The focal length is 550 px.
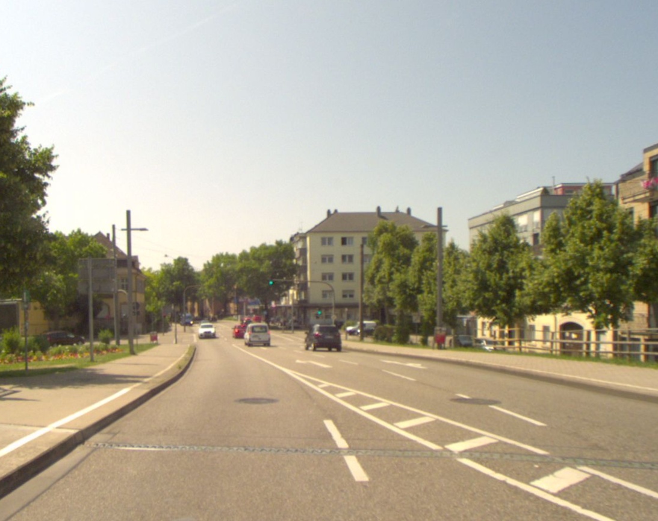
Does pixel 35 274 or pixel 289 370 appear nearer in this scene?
pixel 35 274

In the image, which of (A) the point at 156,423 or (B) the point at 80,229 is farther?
(B) the point at 80,229

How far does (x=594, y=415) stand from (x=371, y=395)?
389 cm

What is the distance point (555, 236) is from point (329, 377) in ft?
42.1

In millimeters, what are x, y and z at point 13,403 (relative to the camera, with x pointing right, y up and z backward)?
(-5959, -2645, -9218)

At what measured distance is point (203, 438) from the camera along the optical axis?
7.33 metres

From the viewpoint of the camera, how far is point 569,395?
12.7 m

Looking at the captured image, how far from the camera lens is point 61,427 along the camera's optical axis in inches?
289

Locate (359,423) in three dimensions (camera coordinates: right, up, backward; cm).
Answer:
(42, -254, -855)

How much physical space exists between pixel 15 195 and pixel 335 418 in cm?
1088

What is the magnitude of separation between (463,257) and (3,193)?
2527 centimetres

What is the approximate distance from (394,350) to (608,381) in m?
17.3

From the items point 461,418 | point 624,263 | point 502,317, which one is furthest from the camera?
point 502,317

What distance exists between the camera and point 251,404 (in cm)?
1038

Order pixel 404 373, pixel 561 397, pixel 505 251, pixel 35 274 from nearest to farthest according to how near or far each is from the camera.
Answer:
pixel 561 397 < pixel 35 274 < pixel 404 373 < pixel 505 251

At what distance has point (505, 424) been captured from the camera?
866 centimetres

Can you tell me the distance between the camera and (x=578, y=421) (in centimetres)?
926

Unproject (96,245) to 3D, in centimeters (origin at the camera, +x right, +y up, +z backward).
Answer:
(-2947, 204, -6540)

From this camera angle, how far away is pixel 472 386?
551 inches

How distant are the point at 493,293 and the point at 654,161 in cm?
1506

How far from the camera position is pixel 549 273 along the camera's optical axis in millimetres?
22307

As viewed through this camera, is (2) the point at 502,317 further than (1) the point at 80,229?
No

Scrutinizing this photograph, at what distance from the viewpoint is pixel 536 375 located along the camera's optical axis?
1609 centimetres
